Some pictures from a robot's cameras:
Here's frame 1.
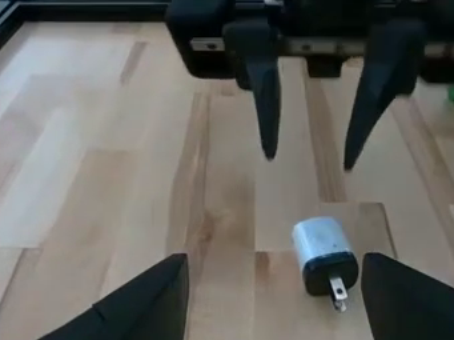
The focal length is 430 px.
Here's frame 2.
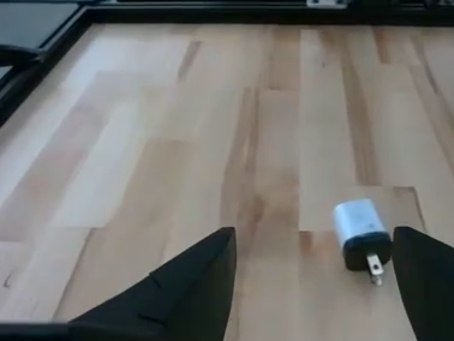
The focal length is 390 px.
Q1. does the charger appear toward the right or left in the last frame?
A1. right

